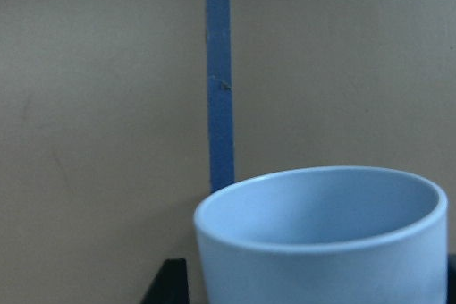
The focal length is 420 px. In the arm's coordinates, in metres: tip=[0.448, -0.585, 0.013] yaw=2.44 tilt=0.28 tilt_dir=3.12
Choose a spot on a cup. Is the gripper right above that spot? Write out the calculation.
Cup: pixel (334, 247)
Where the gripper would land: (310, 266)
Error right in the image ≈ -0.004 m
Error up in the image ≈ 0.017 m
Image right, in the arm's axes = (cos(yaw), sin(yaw)) = (cos(2.44), sin(2.44)) = (-0.764, 0.645)
Image up, in the arm's axes = (-sin(yaw), cos(yaw)) = (-0.645, -0.764)
Move = error right × image right + error up × image up = -0.004 × (-0.764, 0.645) + 0.017 × (-0.645, -0.764) = (-0.008, -0.016) m
Target = tip + move = (0.448, -0.585) + (-0.008, -0.016) = (0.440, -0.601) m
Distance to move = √((-0.008)² + (-0.016)²) = 0.018 m
Lined up (within 0.02 m)? 0.018 < 0.02, so yes
